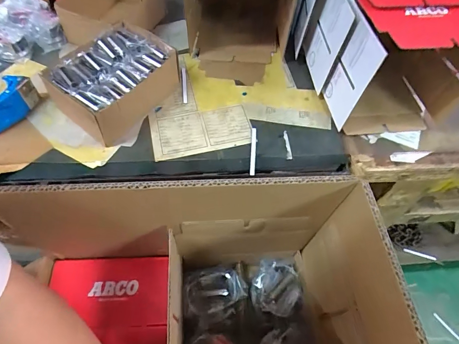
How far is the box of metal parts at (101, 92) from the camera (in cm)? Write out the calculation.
Edge pixels: (70, 120), (157, 36)
Actual size ≈ 21.9 cm
Size in the image = √((157 - 70)² + (120 - 36)²) = 121 px
Focal length ≈ 320 px
Depth = focal length · actual size / size in the image = 320 · 21.9 / 121 = 57.9 cm
